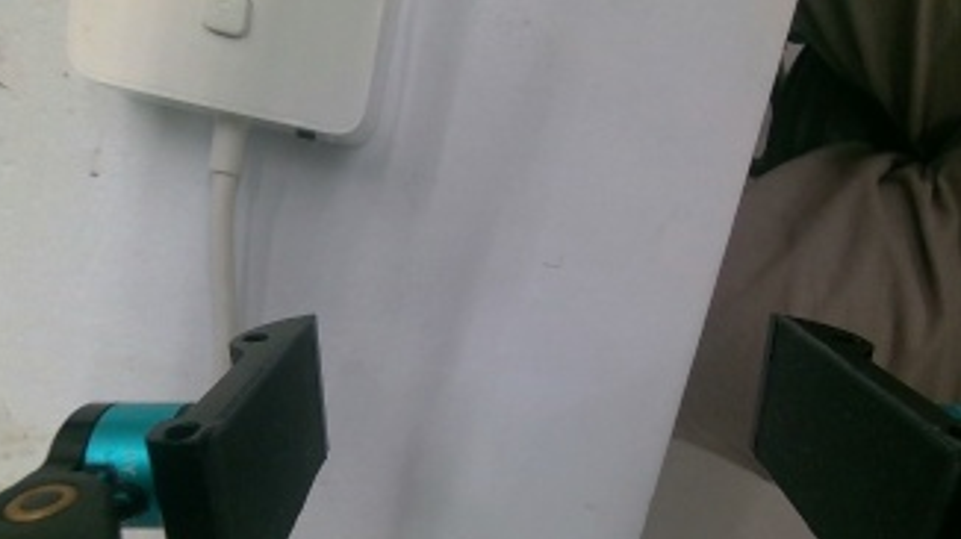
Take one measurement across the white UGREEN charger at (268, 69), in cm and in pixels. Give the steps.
True size ≈ 8.6 cm
Opposite edges: (78, 69), (384, 69)
Apparent size = 384 − 78 = 306 px
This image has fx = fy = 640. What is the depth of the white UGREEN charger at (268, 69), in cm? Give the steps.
Depth = focal length × true size / apparent size = 640 × 8.6 / 306 = 18.0 cm
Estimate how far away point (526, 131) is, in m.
0.22
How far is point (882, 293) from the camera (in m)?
0.37
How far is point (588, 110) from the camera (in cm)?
22.0
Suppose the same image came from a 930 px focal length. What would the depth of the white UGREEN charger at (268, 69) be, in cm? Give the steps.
Depth = focal length × true size / apparent size = 930 × 8.6 / 306 = 26.1 cm
